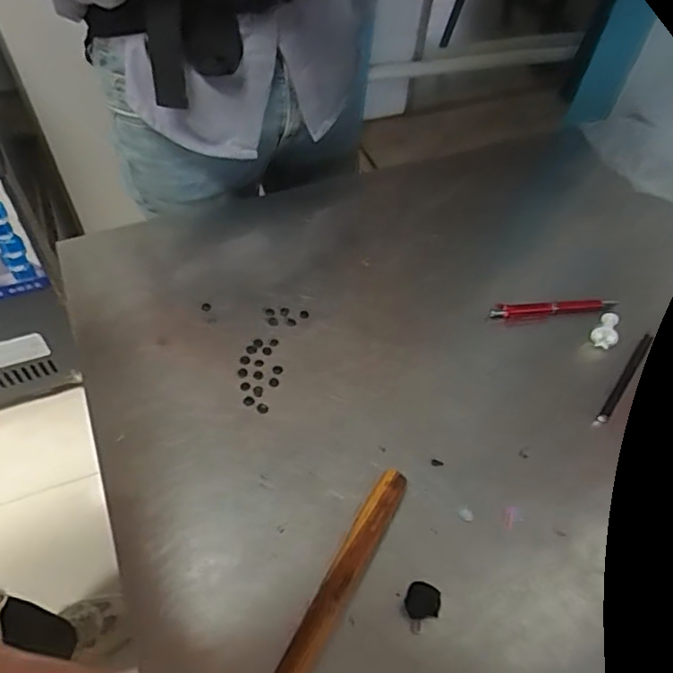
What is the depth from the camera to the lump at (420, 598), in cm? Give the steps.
Edges: (421, 581), (421, 620)
True span parallel to the image plane ≈ 2.8 cm
Apparent span = 620 − 581 = 39 px
Focal length ≈ 570 px
Depth = focal length × true span ÷ apparent span = 570 × 2.8 ÷ 39 = 40.9 cm
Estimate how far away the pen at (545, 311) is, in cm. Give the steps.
Edges: (489, 312), (614, 306)
True span parallel to the image plane ≈ 12.3 cm
Apparent span = √((614 − 489)² + (312 − 306)²) = 125 px
Depth = focal length × true span ÷ apparent span = 570 × 12.3 ÷ 125 = 56.1 cm
